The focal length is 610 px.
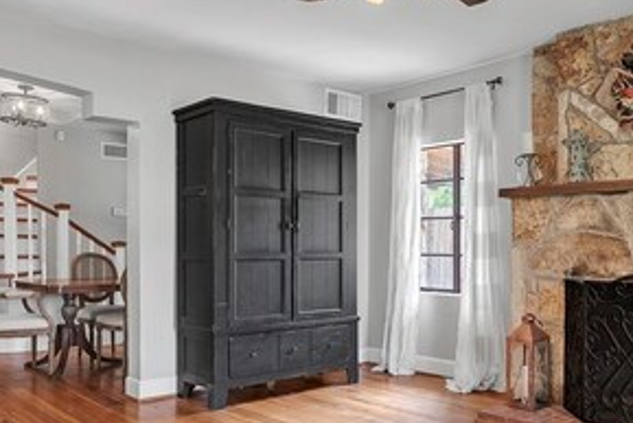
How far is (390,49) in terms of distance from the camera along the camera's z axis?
4.40 m

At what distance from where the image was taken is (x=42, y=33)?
165 inches

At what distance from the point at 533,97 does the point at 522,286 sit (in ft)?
4.43

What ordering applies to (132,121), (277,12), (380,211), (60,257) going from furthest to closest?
(60,257) → (380,211) → (132,121) → (277,12)

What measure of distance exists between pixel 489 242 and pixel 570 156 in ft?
3.24

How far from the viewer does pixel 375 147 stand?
5.68 m

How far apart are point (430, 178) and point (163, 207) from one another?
2.17 m

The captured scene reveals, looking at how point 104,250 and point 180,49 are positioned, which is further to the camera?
point 104,250

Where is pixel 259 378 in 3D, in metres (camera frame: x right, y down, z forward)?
(-0.37, 1.18, 4.31)

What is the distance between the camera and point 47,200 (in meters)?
8.20

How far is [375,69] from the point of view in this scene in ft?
16.1

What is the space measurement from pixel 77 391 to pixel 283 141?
244 centimetres

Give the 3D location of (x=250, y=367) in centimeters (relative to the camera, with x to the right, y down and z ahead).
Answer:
(-43, 110, 429)

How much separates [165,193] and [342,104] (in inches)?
72.2

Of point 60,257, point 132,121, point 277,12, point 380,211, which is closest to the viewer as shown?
point 277,12

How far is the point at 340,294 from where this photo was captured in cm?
482

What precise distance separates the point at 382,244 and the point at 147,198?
7.01 ft

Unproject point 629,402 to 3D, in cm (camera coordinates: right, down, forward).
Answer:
(174, 106, 309)

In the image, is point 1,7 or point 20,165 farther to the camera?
point 20,165

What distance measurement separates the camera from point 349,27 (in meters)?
4.00

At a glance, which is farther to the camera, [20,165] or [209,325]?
[20,165]

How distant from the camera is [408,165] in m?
5.12

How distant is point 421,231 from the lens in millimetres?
5178
